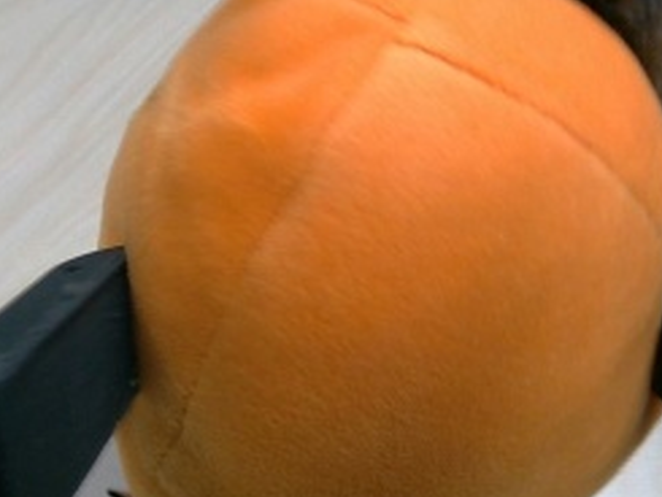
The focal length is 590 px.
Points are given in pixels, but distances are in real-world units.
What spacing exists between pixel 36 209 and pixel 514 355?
218mm

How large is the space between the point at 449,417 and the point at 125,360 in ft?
0.14

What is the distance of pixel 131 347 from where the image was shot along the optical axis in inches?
3.22

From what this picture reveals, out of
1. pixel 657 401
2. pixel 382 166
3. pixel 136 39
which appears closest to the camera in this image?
pixel 382 166

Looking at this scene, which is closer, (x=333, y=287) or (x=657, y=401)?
(x=333, y=287)

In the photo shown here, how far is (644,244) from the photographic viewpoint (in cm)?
7.6

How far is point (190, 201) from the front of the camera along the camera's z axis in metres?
0.07

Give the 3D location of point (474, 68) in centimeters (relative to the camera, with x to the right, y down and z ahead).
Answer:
(1.6, -2.1, 6.7)

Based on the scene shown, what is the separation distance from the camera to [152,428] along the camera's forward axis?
8.2 centimetres

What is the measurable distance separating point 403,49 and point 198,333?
4.2 cm

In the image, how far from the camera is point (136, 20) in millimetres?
350

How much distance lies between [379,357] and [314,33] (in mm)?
39

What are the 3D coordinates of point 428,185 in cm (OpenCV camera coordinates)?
(1.1, -0.7, 6.4)

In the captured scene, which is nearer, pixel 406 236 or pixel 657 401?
pixel 406 236

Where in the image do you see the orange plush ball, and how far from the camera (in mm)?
[390,247], 65 mm

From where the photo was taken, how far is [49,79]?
301mm

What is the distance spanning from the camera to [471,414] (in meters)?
0.07

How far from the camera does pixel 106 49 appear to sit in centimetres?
32.3
